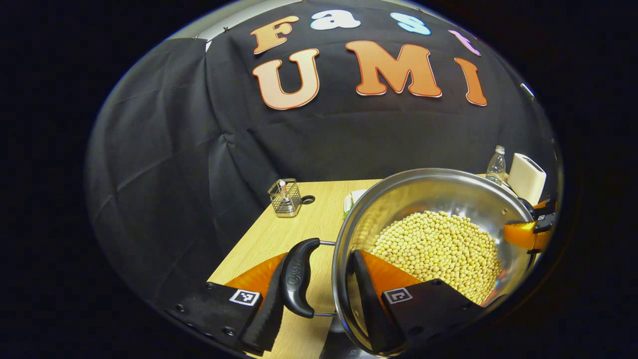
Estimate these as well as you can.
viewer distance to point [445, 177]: 16.1 centimetres
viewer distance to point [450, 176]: 16.0 centimetres
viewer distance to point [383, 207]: 16.9 centimetres
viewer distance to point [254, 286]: 7.3 centimetres
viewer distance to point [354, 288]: 8.8 centimetres
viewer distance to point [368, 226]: 15.9 centimetres
